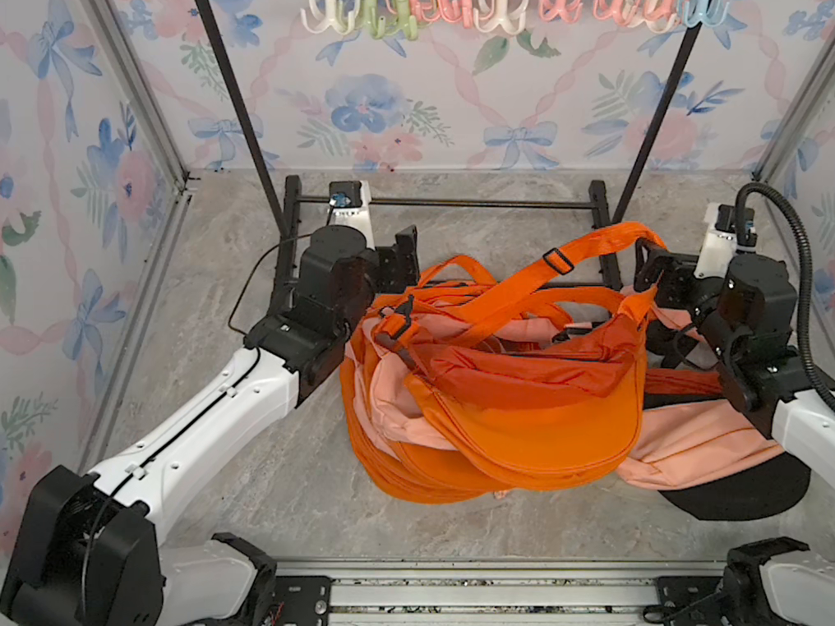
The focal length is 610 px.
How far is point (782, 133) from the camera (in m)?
1.182
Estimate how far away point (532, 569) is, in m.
0.808
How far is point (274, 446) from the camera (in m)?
0.893
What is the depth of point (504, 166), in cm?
126.7
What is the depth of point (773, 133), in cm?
119.5
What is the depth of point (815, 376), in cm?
59.8
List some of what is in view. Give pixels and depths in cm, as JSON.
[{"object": "orange sling bag", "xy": [399, 476], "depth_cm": 83.2}, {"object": "white plastic hook left end", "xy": [338, 16], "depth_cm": 73.5}]
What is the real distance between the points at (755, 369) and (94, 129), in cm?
100.4
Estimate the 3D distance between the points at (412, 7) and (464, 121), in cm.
45.1
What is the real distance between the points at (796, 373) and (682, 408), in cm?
20.3
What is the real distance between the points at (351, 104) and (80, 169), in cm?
46.5
